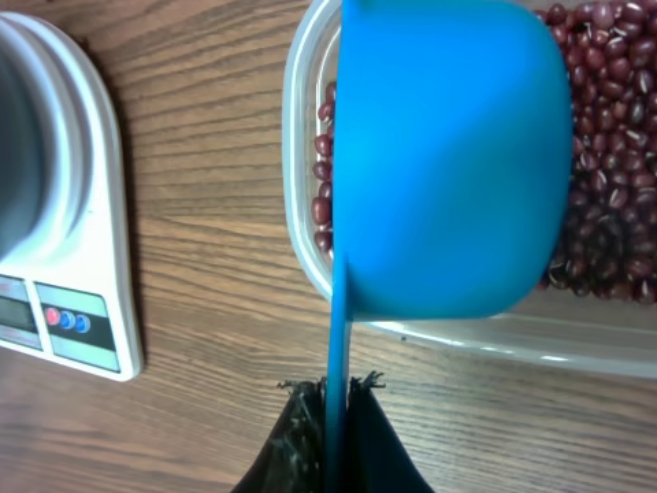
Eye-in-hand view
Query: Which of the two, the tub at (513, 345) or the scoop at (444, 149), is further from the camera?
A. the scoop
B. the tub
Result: B
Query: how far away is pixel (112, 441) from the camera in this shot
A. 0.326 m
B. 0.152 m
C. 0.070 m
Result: A
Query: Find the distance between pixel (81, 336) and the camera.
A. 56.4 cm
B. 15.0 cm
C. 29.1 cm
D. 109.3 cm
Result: C
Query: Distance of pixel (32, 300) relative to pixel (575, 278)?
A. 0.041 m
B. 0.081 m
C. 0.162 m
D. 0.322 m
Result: D
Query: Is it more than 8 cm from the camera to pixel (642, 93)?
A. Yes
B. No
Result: A
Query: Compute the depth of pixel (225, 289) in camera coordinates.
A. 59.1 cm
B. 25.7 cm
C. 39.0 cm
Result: B
